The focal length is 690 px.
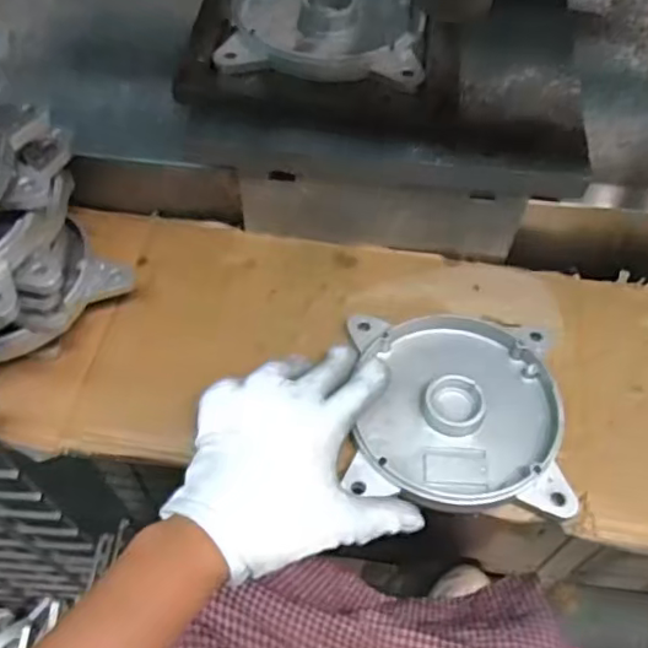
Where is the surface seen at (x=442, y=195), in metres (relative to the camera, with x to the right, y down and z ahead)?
(0.086, -0.092, 0.501)

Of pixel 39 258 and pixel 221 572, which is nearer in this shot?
pixel 221 572

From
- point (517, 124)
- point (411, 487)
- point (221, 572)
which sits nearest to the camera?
point (221, 572)

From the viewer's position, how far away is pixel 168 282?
537 millimetres

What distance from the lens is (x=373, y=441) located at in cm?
44.3

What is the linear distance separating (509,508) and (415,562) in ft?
2.177

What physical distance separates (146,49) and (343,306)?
297mm

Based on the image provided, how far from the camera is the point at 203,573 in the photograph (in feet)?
1.206

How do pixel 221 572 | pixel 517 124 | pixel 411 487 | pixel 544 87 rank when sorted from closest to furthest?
pixel 221 572 → pixel 411 487 → pixel 517 124 → pixel 544 87

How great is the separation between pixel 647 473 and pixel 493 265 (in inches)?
7.70

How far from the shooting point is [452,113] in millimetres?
476

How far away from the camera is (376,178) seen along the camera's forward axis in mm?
491

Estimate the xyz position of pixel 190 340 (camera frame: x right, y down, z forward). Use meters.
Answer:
(-0.098, 0.013, 0.515)

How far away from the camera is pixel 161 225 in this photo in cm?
56.5

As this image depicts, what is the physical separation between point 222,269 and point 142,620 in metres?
0.275

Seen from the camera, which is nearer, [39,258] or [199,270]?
[39,258]

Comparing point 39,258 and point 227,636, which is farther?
point 227,636

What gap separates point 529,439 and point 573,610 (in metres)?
0.839

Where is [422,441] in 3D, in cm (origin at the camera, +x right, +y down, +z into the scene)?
(6.5, 7.7, 44.7)

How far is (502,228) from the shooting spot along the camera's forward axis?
0.522m

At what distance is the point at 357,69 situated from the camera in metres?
0.489

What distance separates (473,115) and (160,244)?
0.842 feet

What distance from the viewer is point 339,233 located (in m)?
0.538
